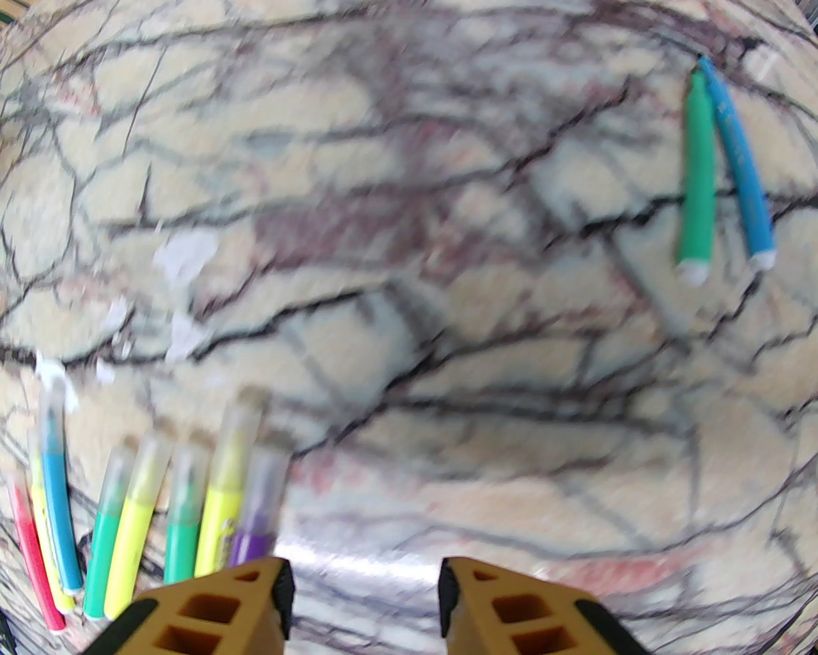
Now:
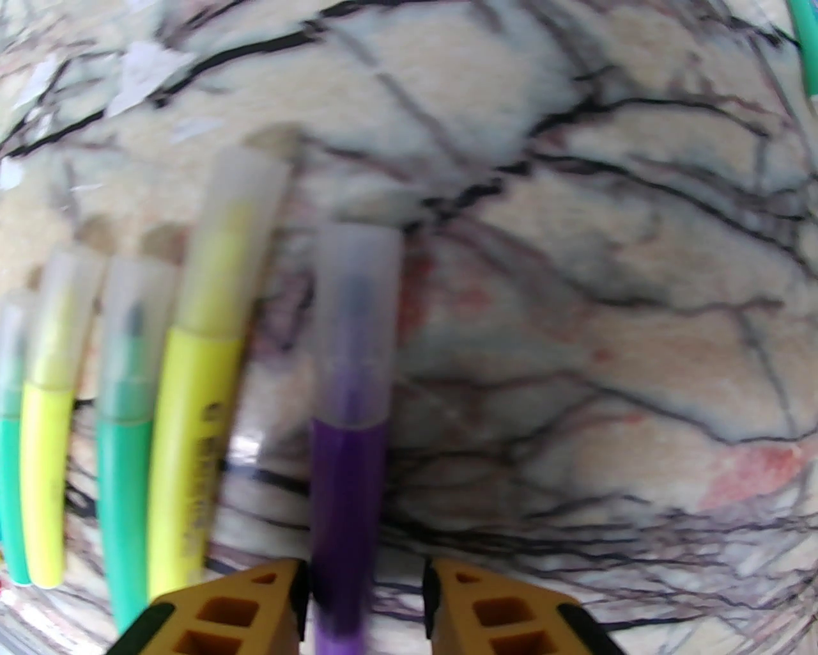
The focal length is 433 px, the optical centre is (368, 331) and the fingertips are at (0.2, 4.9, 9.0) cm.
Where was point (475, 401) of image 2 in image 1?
[360, 528]
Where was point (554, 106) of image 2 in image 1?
[402, 369]
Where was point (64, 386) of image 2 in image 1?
[149, 503]
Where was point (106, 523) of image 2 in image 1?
[168, 576]
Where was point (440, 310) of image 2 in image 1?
[338, 484]
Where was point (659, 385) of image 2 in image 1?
[481, 522]
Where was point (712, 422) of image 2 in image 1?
[539, 544]
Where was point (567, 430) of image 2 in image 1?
[417, 544]
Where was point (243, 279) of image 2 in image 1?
[241, 465]
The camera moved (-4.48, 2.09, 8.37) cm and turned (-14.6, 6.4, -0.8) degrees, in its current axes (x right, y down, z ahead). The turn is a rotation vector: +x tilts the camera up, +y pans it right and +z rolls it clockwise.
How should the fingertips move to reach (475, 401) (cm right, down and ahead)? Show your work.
Match in image 1: (360, 528)
Lens distortion: small
With the camera's turn undone = (360, 528) rotated by (14.6, -6.4, 0.8) degrees = (312, 407)
Disparity in x = 312 - 475 = -163 px
Pixels from centre = 312 - 368 = -56 px
Depth = (focal length * move right - pixels from centre * move ahead) / disparity = (433 * (-4.48) - (-56) * 8.37) / (-163) = (-1939.84 - (-468.72)) / (-163) = -1471.12 / (-163) = 9.0 cm
Right of the camera = (x - centre x) * depth / focal length = (475 - 368) * 9.0 / 433 = 2.2 cm
Down from the camera = (y - centre y) * depth / focal length = (401 - 331) * 9.0 / 433 = 1.5 cm
Offset = (right, down, depth) - fingertips = (2.2, 1.5, 9.0) - (0.2, 4.9, 9.0) = (2.0, -3.4, 0.0) cm
Would the fingertips close on that exact spot? no
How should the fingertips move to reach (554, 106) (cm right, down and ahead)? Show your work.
Match in image 1: (402, 369)
Lens distortion: too large to triangulate
Depth by eye: about 7.5 cm
Right of the camera: about 3.9 cm
Down from the camera: about -4.7 cm
Offset = (right, down, depth) - fingertips = (3.9, -4.7, 7.5) - (0.2, 4.9, 9.0) = (3.7, -9.6, -1.5) cm
Would the fingertips close on that exact spot? no
